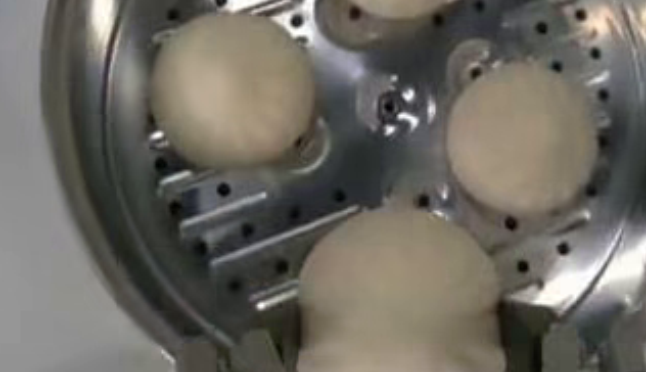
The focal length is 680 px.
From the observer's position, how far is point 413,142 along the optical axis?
1.139 feet

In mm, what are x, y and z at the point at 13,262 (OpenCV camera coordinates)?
(-212, 53, 485)

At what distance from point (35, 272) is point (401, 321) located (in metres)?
0.339

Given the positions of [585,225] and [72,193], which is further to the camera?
[585,225]

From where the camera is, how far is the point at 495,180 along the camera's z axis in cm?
32.0

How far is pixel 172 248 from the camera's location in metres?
0.337

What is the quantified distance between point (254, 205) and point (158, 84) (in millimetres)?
77

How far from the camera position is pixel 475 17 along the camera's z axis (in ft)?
1.145

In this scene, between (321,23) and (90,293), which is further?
(90,293)

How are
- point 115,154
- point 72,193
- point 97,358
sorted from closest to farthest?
point 72,193 → point 115,154 → point 97,358

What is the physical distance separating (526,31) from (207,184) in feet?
0.602

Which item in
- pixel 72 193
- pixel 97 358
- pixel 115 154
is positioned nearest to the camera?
pixel 72 193

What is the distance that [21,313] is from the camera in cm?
48.2

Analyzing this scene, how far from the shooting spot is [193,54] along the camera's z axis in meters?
0.301

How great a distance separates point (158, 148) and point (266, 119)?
0.070m

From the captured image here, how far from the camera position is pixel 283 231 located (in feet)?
1.136

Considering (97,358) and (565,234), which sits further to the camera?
(97,358)

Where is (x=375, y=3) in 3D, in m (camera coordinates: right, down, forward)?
(0.026, -0.088, 0.324)

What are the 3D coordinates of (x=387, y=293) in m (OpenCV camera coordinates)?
(0.023, 0.037, 0.234)

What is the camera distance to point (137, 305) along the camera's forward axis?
273 mm

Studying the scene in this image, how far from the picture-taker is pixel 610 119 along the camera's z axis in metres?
0.340

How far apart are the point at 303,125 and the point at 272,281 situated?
82mm

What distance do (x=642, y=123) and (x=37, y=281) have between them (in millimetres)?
403
